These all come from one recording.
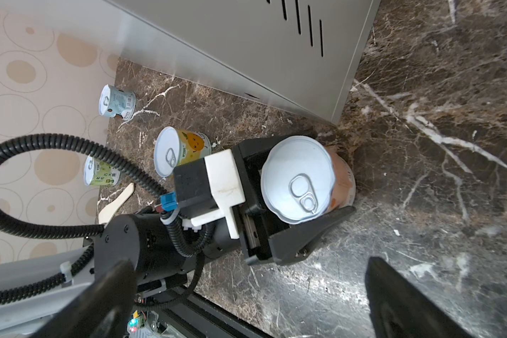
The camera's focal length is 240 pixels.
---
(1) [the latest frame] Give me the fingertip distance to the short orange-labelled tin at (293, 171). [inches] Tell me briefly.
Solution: Around 5.3 inches to the short orange-labelled tin at (293, 171).
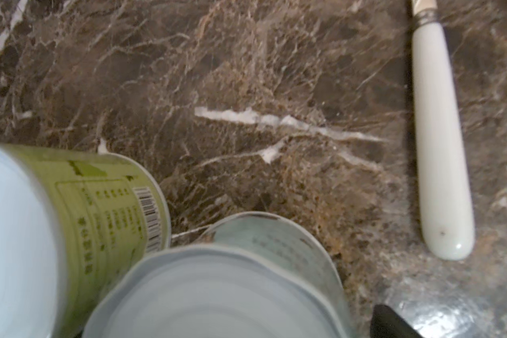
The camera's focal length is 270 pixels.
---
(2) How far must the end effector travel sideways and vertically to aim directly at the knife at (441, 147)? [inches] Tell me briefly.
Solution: Slide 2.8 inches to the right and 1.9 inches up.
